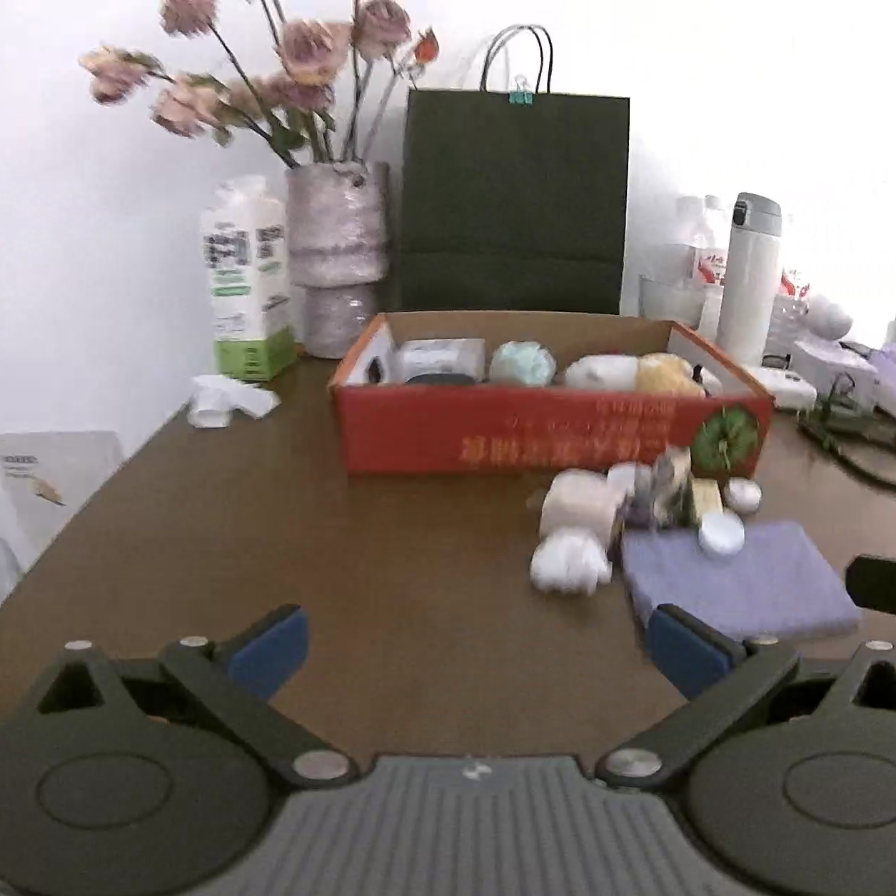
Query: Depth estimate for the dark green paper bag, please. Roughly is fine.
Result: It's about 533 mm away.
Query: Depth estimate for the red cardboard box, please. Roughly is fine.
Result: It's about 373 mm away.
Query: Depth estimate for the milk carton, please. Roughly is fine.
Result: It's about 503 mm away.
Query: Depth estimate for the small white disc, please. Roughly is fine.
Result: It's about 359 mm away.
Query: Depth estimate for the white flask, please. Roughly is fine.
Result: It's about 529 mm away.
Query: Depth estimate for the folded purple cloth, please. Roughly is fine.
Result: It's about 287 mm away.
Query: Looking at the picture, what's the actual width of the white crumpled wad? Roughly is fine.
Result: 43 mm wide.
